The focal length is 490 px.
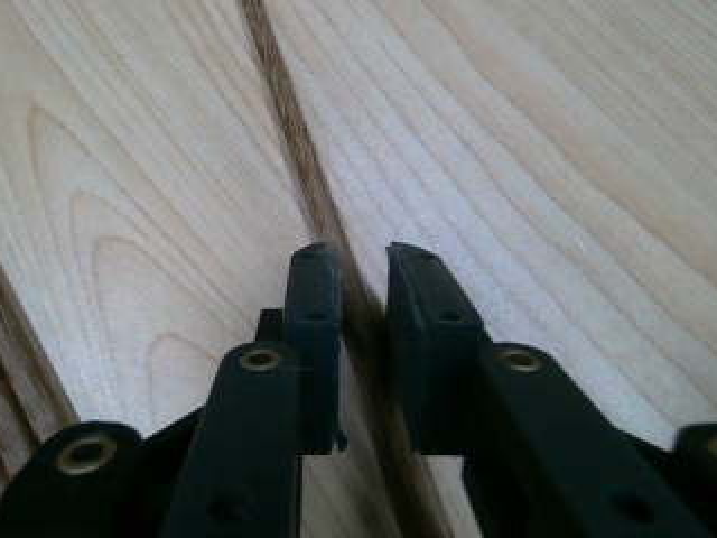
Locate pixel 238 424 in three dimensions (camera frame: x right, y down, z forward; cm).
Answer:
(-1.4, 1.9, 5.7)

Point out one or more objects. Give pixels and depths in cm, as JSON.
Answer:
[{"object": "chopstick", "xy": [296, 169], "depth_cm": 12.5}]

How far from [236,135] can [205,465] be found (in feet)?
0.32

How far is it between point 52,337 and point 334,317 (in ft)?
0.24

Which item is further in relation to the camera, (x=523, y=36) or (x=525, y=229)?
(x=523, y=36)

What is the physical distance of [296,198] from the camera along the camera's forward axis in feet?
0.40

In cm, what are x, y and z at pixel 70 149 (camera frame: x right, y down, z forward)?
(-7.6, -3.2, 12.3)

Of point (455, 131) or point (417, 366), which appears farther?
point (455, 131)

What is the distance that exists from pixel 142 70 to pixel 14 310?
73 millimetres

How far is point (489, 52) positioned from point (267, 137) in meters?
0.07

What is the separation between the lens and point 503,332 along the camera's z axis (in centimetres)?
11.3

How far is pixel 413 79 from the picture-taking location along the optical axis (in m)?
0.14

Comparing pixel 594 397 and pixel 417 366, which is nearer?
pixel 417 366

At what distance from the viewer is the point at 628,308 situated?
4.64 inches

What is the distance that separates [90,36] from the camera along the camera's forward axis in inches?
5.37

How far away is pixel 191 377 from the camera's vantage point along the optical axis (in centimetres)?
10.4

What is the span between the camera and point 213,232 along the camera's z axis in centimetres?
11.7

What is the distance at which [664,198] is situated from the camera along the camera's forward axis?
13.0 cm
